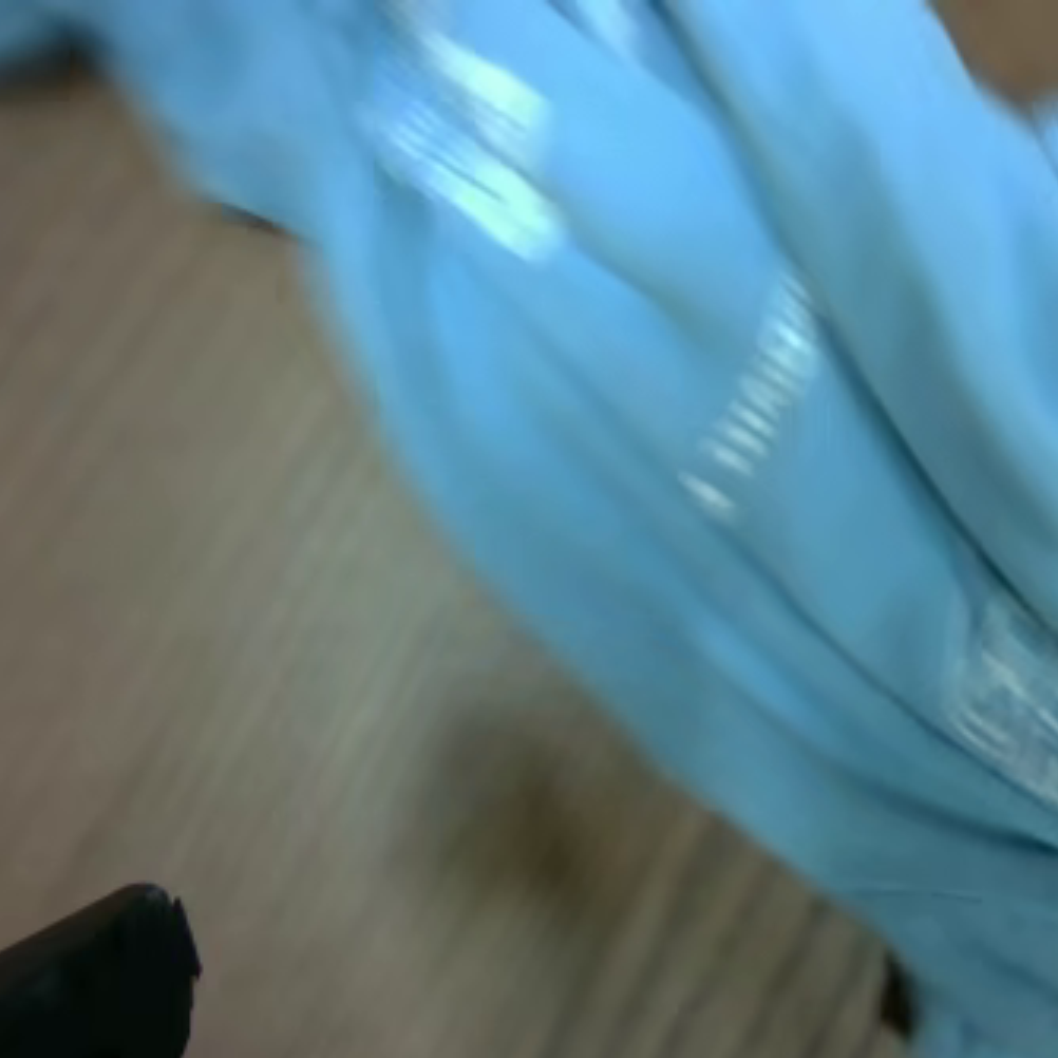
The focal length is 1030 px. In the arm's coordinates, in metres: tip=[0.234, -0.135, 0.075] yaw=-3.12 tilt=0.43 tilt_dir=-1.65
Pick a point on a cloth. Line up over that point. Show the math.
Cloth: at (787, 312)
Where the gripper would land: (648, 757)
Offset right in the image ~ 0.023 m
Offset up in the image ~ 0.079 m
Image right, in the arm's axes = (cos(yaw), sin(yaw)) = (cos(-3.12), sin(-3.12)) = (-1.000, -0.022)
Image up, in the arm's axes = (-sin(yaw), cos(yaw)) = (0.022, -1.000)
Move = offset right * image right + offset up * image up = 0.023 * (-1.000, -0.022) + 0.079 * (0.022, -1.000) = (-0.021, -0.080) m
Target = tip + move = (0.234, -0.135) + (-0.021, -0.080) = (0.213, -0.215) m
Length of the move = sqrt((-0.021)**2 + (-0.080)**2) = 0.083 m
Lined up already (within 0.02 m)? 0.083 >= 0.02, so no
